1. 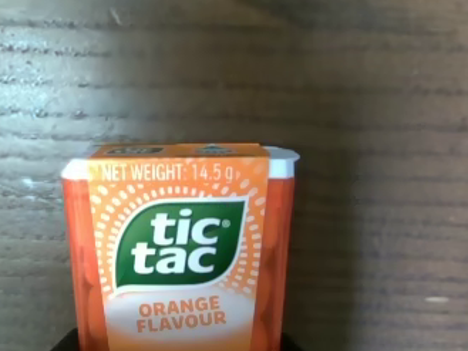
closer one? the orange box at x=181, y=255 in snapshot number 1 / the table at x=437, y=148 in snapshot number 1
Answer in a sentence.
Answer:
That's the orange box.
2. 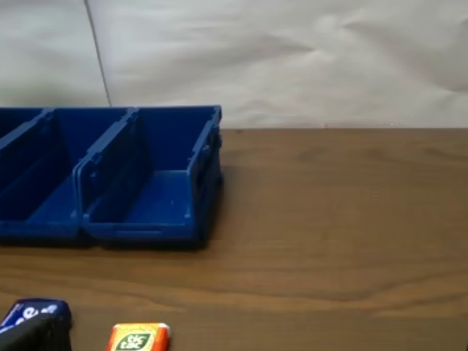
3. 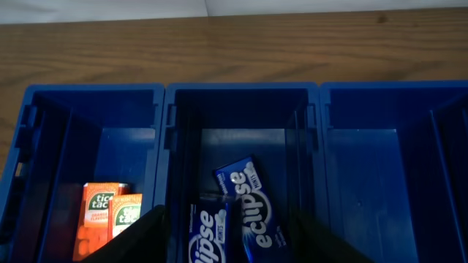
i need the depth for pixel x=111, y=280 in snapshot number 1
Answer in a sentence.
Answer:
It's roughly 7.0 cm from the lens.
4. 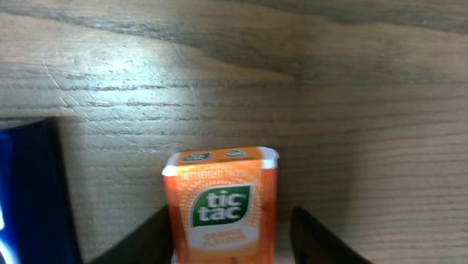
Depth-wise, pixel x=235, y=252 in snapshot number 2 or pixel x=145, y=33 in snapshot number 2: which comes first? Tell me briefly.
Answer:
Pixel x=235, y=252 in snapshot number 2, it seems.
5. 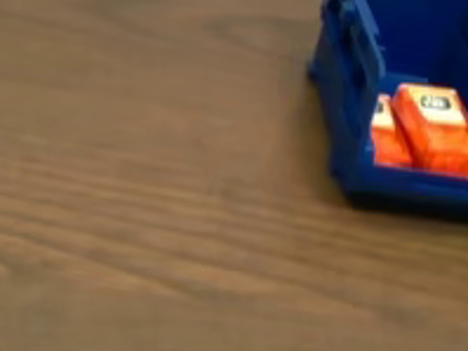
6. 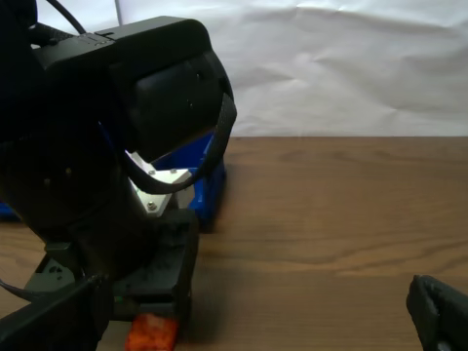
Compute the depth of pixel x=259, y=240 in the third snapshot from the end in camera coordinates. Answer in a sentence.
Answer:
That's 8.3 cm.
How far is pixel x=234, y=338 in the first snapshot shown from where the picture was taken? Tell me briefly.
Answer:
Somewhere near 7.5 cm.
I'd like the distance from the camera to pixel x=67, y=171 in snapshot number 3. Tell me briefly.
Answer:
Close to 18.9 cm.
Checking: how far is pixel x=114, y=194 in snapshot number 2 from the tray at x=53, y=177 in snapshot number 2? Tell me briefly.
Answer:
Around 11.4 cm, point to point.
